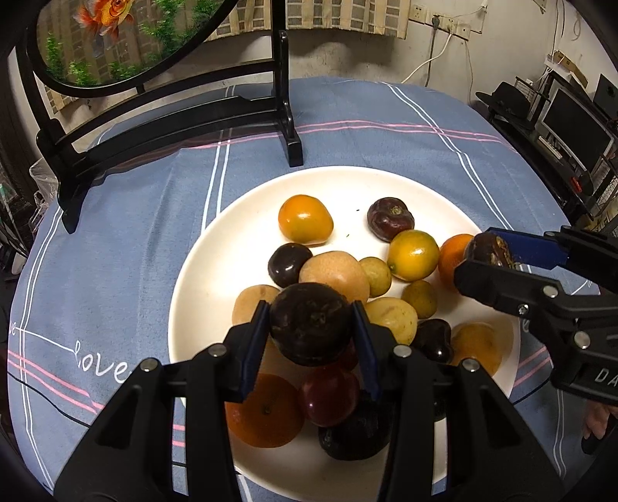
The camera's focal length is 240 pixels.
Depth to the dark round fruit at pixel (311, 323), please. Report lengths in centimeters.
Roughly 10.3 centimeters.

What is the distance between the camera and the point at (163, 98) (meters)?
Depth: 0.686 meters.

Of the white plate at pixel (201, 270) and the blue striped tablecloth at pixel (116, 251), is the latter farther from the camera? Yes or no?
Yes.

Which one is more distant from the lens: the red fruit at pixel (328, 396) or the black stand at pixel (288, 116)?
Looks like the black stand.

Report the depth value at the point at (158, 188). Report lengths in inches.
About 9.2 inches from the camera.

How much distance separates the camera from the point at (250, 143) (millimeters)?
I'd say 287 millimeters.

